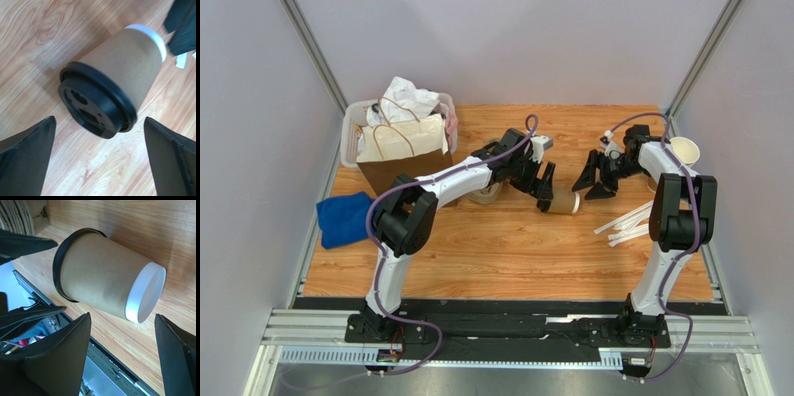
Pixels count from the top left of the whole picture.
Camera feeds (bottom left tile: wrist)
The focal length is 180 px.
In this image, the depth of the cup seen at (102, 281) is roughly 0.160 m.
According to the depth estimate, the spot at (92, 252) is 0.168 m from the camera.
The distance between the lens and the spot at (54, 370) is 0.077 m.
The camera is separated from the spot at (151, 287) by 0.155 m.
